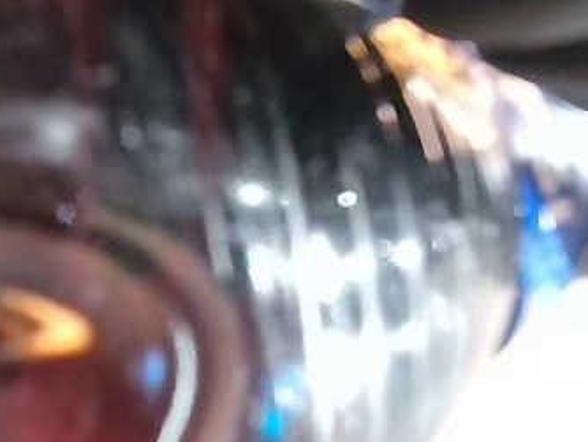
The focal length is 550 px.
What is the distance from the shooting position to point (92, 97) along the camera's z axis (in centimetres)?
5.4

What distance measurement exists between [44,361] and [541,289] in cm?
7.5

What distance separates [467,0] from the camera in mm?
66

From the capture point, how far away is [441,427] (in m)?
0.076

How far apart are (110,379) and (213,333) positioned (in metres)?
0.011

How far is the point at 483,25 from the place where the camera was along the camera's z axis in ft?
0.220

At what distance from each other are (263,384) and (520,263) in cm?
4.7

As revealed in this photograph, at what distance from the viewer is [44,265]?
0.049 meters

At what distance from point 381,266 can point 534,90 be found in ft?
0.153

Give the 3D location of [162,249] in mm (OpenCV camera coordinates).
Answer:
(-13, 3, 52)

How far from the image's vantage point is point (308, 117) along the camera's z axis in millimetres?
62

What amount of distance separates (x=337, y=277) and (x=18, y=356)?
33 mm

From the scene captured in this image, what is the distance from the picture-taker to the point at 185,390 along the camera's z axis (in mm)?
54

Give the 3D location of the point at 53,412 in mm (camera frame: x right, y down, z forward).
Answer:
(-22, 18, 48)

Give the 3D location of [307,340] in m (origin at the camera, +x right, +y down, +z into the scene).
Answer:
(0.001, 0.013, 0.058)

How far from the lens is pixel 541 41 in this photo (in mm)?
68

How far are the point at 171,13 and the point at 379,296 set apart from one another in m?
0.038

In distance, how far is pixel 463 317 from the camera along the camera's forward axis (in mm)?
71
